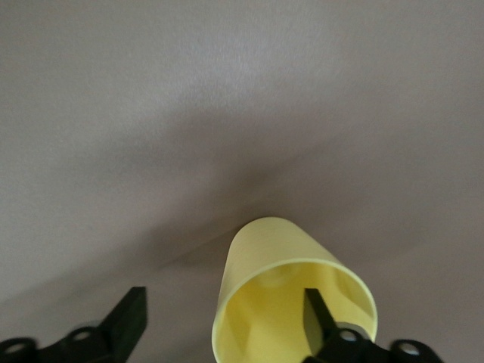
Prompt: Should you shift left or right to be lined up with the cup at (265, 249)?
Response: Easy: right.

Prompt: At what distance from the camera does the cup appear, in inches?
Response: Its depth is about 5.7 inches.

